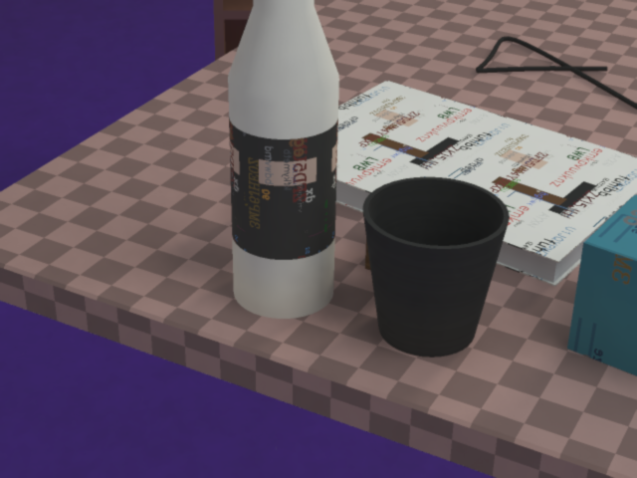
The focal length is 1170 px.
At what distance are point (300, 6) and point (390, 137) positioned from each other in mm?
257

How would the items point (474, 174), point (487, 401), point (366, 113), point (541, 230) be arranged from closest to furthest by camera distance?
point (487, 401) → point (541, 230) → point (474, 174) → point (366, 113)

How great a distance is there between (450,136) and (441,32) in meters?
0.26

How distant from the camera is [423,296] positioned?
0.62 m

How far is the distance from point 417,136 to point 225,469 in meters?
1.17

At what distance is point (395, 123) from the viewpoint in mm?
862

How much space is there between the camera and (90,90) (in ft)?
10.47

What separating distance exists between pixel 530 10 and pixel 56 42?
2.58 meters

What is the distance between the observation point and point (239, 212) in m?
0.65

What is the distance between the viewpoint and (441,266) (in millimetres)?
604

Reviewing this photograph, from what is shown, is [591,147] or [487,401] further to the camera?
[591,147]

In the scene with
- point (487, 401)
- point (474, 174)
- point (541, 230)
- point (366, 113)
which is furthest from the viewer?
point (366, 113)

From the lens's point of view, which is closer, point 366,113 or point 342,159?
point 342,159

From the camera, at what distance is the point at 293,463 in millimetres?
1915

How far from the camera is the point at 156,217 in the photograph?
2.541 feet

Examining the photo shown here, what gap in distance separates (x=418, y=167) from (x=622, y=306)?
0.22 metres

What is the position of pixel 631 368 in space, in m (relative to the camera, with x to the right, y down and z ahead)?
(0.170, 0.070, 0.633)

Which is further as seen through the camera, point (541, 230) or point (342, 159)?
point (342, 159)

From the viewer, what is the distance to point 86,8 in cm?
374.4

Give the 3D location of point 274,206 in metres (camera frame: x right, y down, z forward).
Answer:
(-0.024, -0.018, 0.638)

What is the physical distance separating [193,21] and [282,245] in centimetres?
310.7

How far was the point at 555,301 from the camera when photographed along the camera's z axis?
0.70m

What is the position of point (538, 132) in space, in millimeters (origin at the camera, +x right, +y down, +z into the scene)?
(161, -77, 853)
